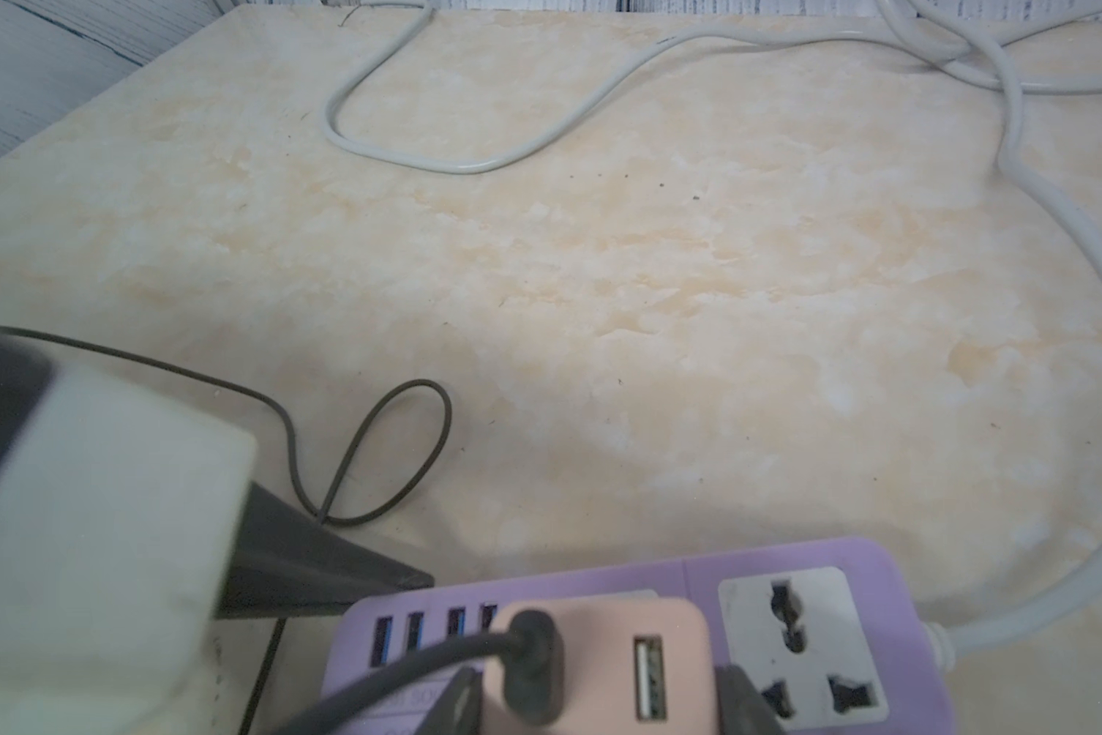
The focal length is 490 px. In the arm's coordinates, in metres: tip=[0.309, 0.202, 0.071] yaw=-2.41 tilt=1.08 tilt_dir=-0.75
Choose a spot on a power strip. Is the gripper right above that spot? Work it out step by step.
Power strip: pixel (807, 610)
Where the gripper would land: (601, 667)
Error right in the picture ≈ 0.046 m
Error up in the picture ≈ 0.014 m
Picture right, in the arm's axes = (cos(yaw), sin(yaw)) = (cos(-2.41), sin(-2.41)) = (-0.744, -0.668)
Picture up, in the arm's axes = (-sin(yaw), cos(yaw)) = (0.668, -0.744)
Move = error right × picture right + error up × picture up = 0.046 × (-0.744, -0.668) + 0.014 × (0.668, -0.744) = (-0.025, -0.041) m
Target = tip + move = (0.309, 0.202) + (-0.025, -0.041) = (0.284, 0.161) m
Length of the move = √((-0.025)² + (-0.041)²) = 0.048 m
Lined up (within 0.02 m)? 0.048 ≥ 0.02, so no
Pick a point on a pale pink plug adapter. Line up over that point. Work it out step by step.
Pale pink plug adapter: pixel (636, 722)
Where the gripper would land: (601, 667)
Error right in the picture ≈ 0.009 m
Error up in the picture ≈ -0.009 m
Picture right, in the arm's axes = (cos(yaw), sin(yaw)) = (cos(-2.41), sin(-2.41)) = (-0.744, -0.668)
Picture up, in the arm's axes = (-sin(yaw), cos(yaw)) = (0.668, -0.744)
Move = error right × picture right + error up × picture up = 0.009 × (-0.744, -0.668) + (-0.009) × (0.668, -0.744) = (-0.013, 0.001) m
Target = tip + move = (0.309, 0.202) + (-0.013, 0.001) = (0.296, 0.203) m
Length of the move = √((-0.013)² + 0.001²) = 0.013 m
Already lined up (within 0.02 m)? 0.013 < 0.02, so yes
